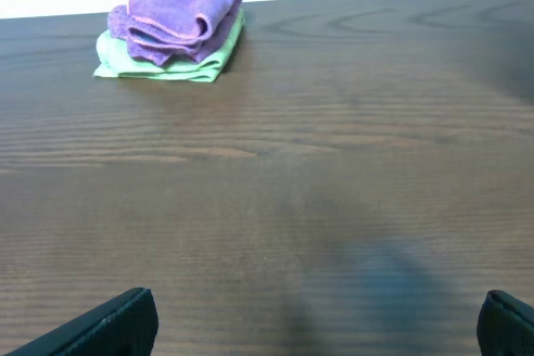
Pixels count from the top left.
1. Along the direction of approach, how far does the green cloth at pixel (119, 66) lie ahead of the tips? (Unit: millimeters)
348 mm
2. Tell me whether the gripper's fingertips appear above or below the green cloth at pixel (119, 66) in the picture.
below
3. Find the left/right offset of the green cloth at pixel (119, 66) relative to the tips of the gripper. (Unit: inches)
8.7 in to the left
